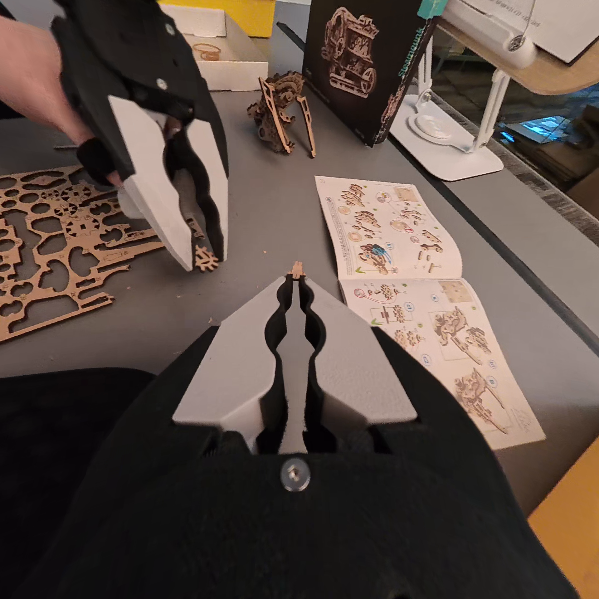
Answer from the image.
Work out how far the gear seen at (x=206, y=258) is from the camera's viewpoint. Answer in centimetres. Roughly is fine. 20 cm, roughly.
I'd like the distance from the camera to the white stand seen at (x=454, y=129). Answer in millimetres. Close to 432 mm.
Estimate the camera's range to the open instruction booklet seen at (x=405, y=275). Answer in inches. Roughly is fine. The open instruction booklet seen at (x=405, y=275) sits about 10 in away.
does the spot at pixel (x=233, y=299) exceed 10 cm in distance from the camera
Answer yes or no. yes
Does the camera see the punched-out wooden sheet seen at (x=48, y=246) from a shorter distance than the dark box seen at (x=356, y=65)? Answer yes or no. yes
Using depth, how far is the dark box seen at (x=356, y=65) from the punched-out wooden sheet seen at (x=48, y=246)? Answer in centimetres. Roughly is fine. My estimate is 40 cm.
